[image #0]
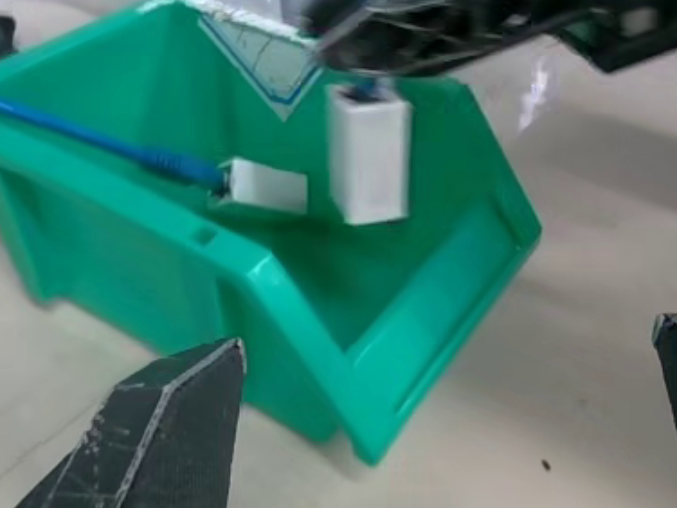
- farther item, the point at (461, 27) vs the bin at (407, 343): the bin at (407, 343)
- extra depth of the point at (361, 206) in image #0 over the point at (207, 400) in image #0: 13 centimetres
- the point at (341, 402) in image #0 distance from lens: 20 centimetres
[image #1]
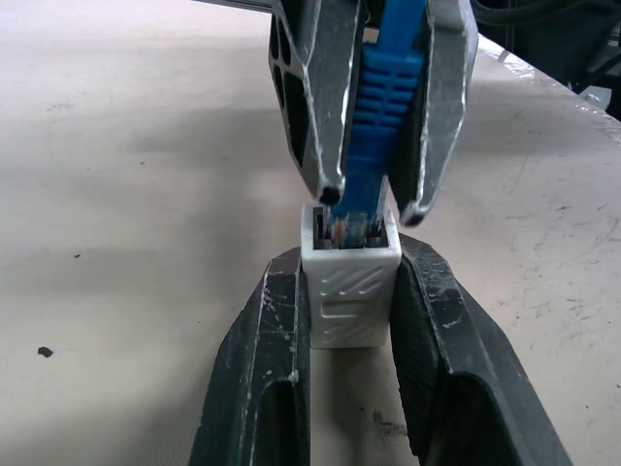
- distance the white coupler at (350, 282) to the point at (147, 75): 19 centimetres
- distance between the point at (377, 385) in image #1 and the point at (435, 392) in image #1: 3 centimetres
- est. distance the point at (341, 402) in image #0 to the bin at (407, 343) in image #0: 3 centimetres
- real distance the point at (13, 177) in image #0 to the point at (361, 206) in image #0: 11 centimetres
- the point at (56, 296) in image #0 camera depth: 28 centimetres
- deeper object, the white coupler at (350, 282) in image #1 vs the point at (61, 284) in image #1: the point at (61, 284) in image #1
